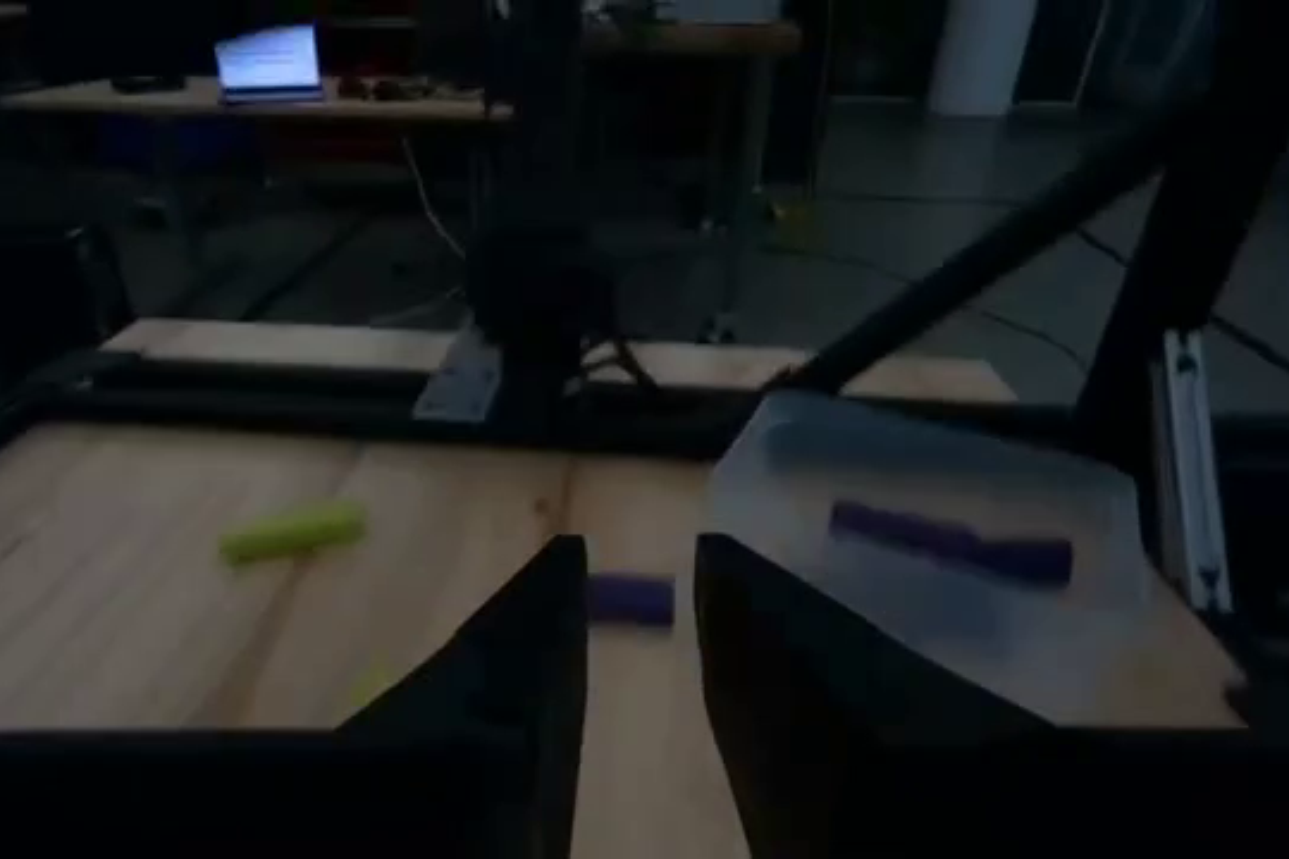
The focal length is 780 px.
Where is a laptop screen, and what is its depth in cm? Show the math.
Pixel: (270, 60)
Opposite edges: (218, 63), (316, 55)
Size in the image = √((316 − 218)² + (63 − 55)²) = 98 px
Physical size ≈ 29.8 cm
Distance from the camera = focal length × physical size / size in the image = 780 × 29.8 / 98 = 237.2 cm
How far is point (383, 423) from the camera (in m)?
0.530
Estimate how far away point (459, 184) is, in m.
2.930
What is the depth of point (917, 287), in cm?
44.9
